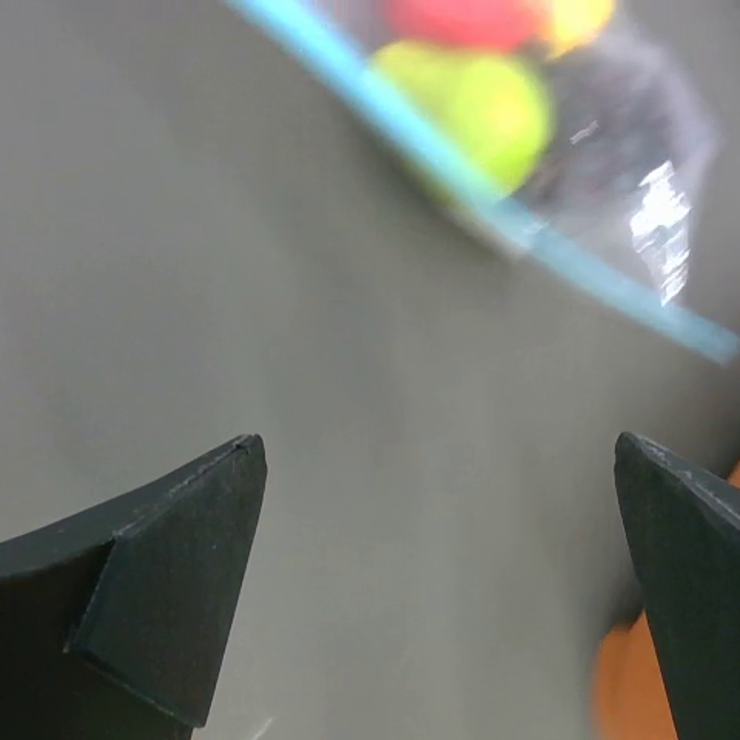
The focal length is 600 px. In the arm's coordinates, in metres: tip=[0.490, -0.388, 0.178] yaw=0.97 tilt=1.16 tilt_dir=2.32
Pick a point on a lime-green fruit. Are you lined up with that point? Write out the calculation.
Lime-green fruit: at (484, 99)
Going straight down, the gripper lands at: (295, 478)
Error right in the image ≈ 0.057 m
Error up in the image ≈ 0.166 m
Image right, in the arm's axes = (cos(yaw), sin(yaw)) = (cos(0.97), sin(0.97)) = (0.565, 0.825)
Image up, in the arm's axes = (-sin(yaw), cos(yaw)) = (-0.825, 0.565)
Move = error right × image right + error up × image up = 0.057 × (0.565, 0.825) + 0.166 × (-0.825, 0.565) = (-0.105, 0.141) m
New position = tip + move = (0.490, -0.388) + (-0.105, 0.141) = (0.385, -0.247) m
Length of the move = √((-0.105)² + 0.141²) = 0.176 m
Lined up (within 0.02 m)? 0.176 ≥ 0.02, so no
